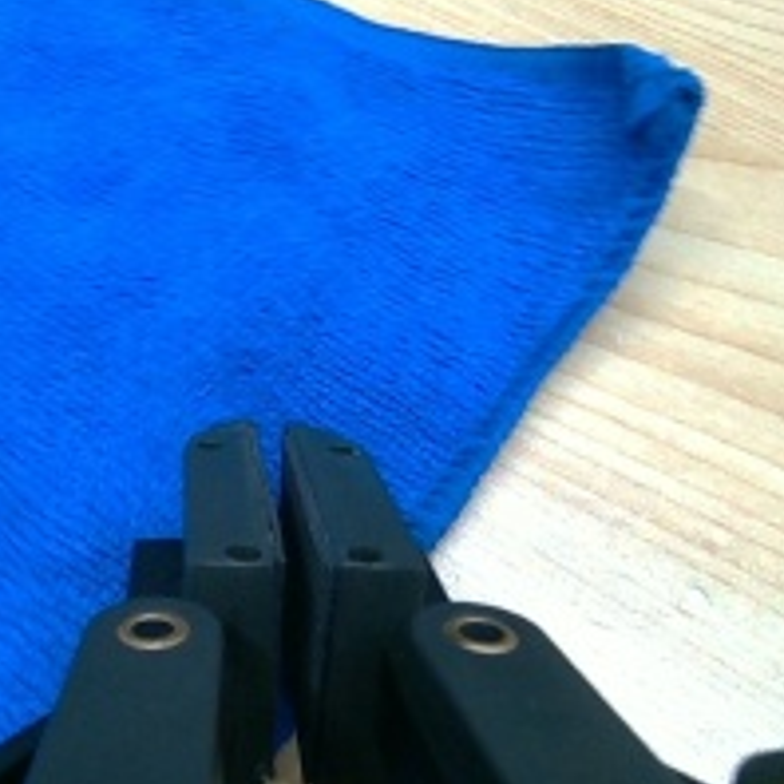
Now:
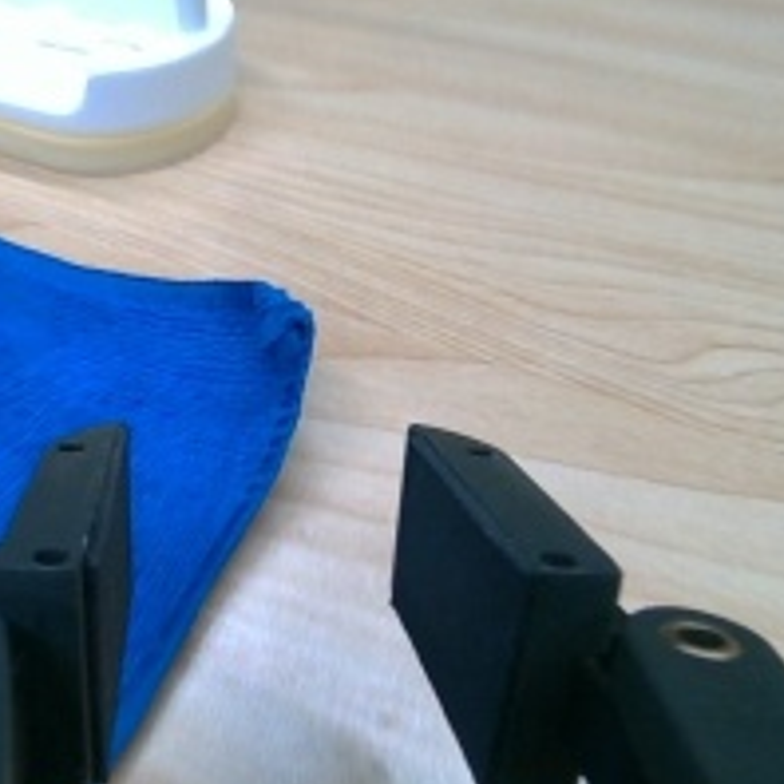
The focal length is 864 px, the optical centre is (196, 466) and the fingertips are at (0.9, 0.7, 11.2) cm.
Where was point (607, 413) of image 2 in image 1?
out of view
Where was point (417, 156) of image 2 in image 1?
out of view
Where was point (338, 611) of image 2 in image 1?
[662, 426]
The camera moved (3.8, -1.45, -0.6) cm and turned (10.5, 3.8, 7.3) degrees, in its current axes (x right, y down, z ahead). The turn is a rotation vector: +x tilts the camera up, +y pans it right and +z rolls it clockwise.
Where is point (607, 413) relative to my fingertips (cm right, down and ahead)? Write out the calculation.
In image 1: out of view, so can't triangulate
Depth ≈ 16.0 cm
Right of the camera = (x - centre x) * depth / focal length = (607 - 196) * 16.0 / 864 = 7.6 cm
Down from the camera = (y - centre y) * depth / focal length = (413 - 466) * 16.0 / 864 = -1.0 cm
Offset = (right, down, depth) - fingertips = (7.6, -1.0, 16.0) - (0.9, 0.7, 11.2) = (6.7, -1.7, 4.8) cm
Would the fingertips close on that exact spot? no
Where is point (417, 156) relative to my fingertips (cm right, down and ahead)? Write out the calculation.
In image 1: out of view, so can't triangulate
Depth ≈ 21.8 cm
Right of the camera = (x - centre x) * depth / focal length = (417 - 196) * 21.8 / 864 = 5.6 cm
Down from the camera = (y - centre y) * depth / focal length = (156 - 466) * 21.8 / 864 = -7.8 cm
Offset = (right, down, depth) - fingertips = (5.6, -7.8, 21.8) - (0.9, 0.7, 11.2) = (4.7, -8.5, 10.6) cm
Would the fingertips close on that exact spot? no
